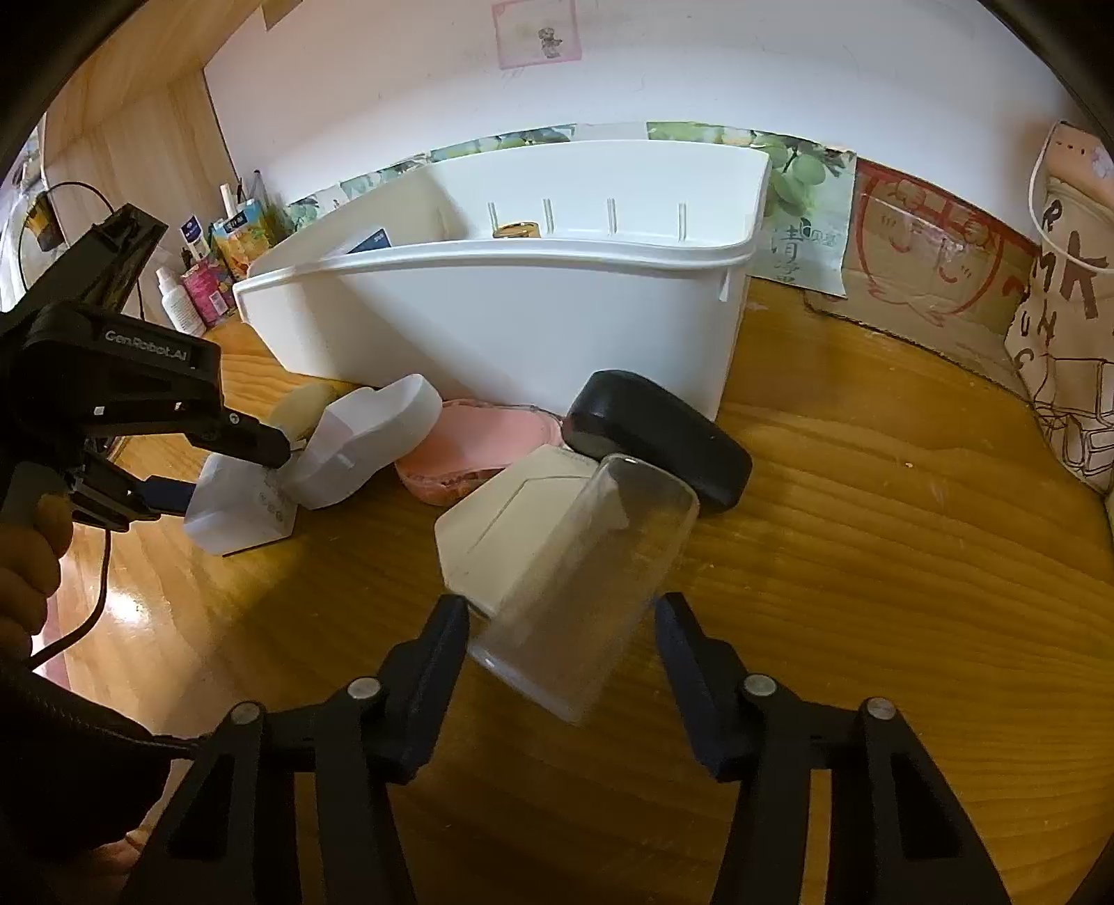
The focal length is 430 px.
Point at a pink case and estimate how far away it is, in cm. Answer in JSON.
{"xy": [473, 453], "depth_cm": 16.2}
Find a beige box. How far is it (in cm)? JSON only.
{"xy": [515, 523], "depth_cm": 12.8}
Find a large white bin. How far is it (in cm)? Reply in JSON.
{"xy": [502, 334], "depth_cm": 14.7}
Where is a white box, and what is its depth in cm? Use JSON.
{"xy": [236, 515], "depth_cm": 14.9}
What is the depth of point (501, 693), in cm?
12.1
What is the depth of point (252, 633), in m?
0.141
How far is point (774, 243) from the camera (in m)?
0.265
